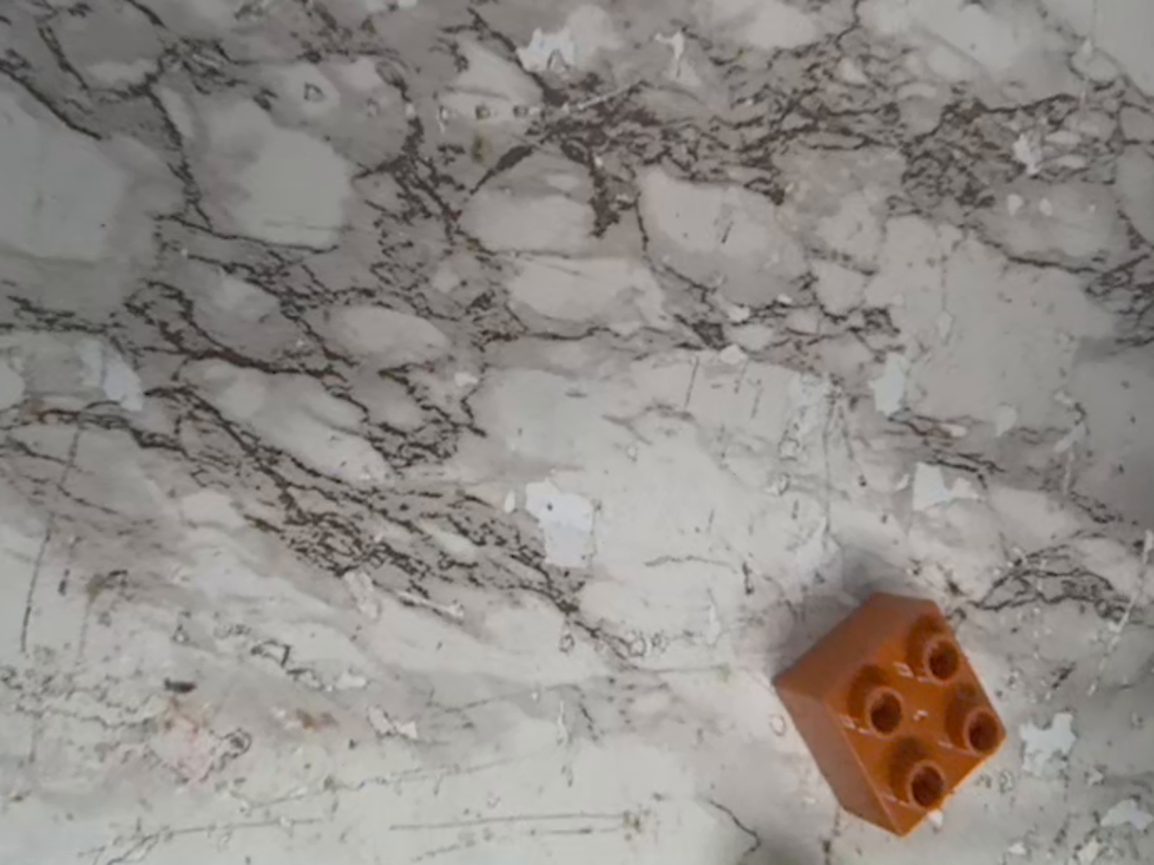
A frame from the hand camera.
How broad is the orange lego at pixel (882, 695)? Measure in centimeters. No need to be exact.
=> 4 centimeters.
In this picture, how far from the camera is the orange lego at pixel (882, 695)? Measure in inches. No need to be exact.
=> 9 inches.
